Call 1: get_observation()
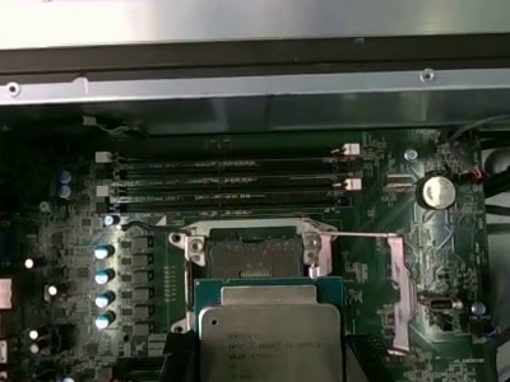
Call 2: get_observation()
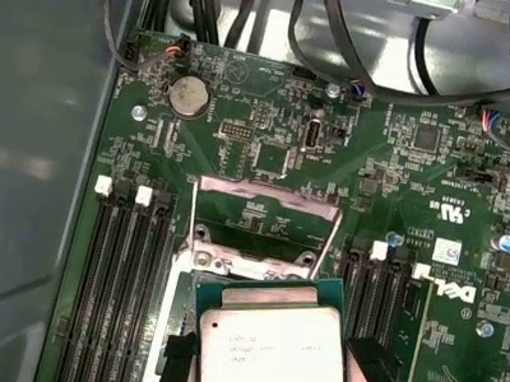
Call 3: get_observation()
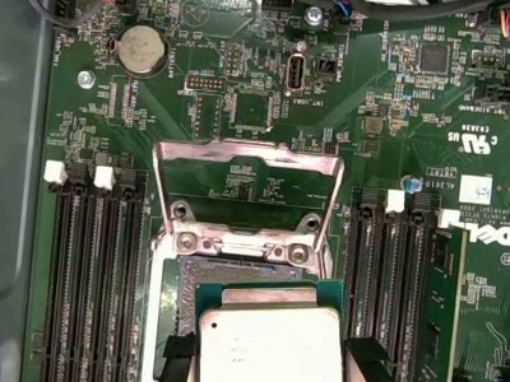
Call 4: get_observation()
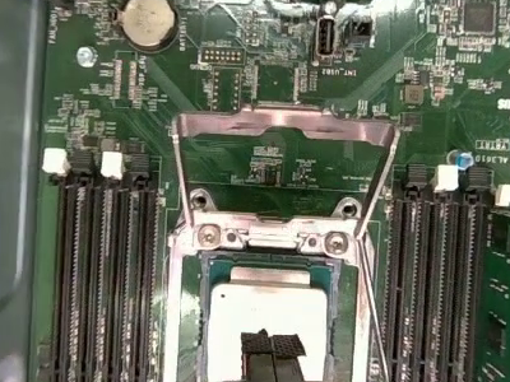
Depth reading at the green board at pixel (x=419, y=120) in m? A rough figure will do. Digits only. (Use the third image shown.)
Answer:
0.21
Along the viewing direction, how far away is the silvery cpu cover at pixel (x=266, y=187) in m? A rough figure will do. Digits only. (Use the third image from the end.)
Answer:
0.25
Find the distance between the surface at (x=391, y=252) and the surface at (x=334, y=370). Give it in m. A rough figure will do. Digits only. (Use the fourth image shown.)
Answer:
0.05
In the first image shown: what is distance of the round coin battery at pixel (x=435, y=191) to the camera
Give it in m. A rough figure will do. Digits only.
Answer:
0.31
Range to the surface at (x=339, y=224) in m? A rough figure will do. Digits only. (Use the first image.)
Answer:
0.31
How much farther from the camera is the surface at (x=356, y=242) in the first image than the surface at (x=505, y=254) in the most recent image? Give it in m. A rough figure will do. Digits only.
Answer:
0.14
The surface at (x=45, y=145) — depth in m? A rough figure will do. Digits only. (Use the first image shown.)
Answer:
0.31
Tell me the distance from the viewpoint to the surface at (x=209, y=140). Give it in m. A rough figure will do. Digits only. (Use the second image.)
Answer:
0.26
